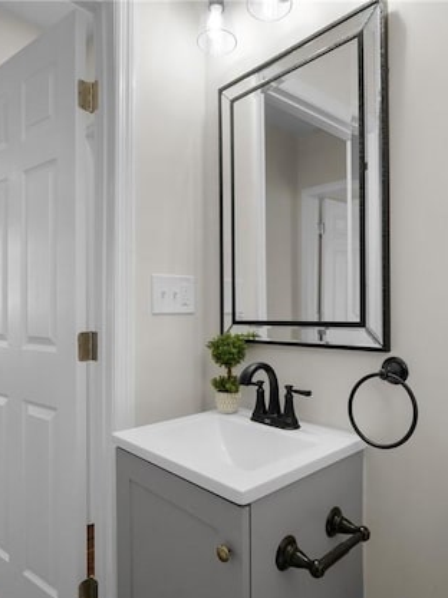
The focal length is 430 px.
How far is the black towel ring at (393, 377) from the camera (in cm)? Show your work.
Endpoints: (389, 356), (388, 450)
Physical size ≈ 21.7 cm
Apparent size = √((389 - 388)² + (450 - 356)²) = 94 px
Depth = focal length × physical size / apparent size = 430 × 21.7 / 94 = 99.3 cm
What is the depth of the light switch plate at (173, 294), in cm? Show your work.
Endpoints: (151, 294), (195, 294)
Physical size ≈ 14.2 cm
Apparent size = 195 - 151 = 44 px
Depth = focal length × physical size / apparent size = 430 × 14.2 / 44 = 138.8 cm
